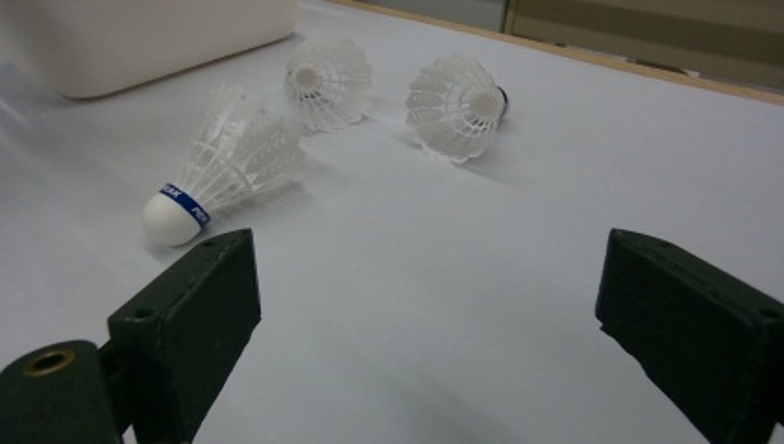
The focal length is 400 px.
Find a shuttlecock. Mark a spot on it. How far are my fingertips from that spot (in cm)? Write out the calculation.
Where the fingertips would meet: pixel (423, 245), depth ≈ 11.2 cm
Shuttlecock: pixel (246, 160), depth ≈ 19.6 cm
Forward = object depth − fingertip depth = 19.6 − 11.2 = 8.4 cm
Right of the fingertips ≈ -7.9 cm
Down from the fingertips ≈ -3.6 cm
Total distance = √(forward² + right² + down²) = √(8.4² + (-7.9)² + (-3.6)²) = 12.1 cm
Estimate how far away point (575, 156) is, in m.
0.260
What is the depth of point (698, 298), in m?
0.069
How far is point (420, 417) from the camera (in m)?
0.134
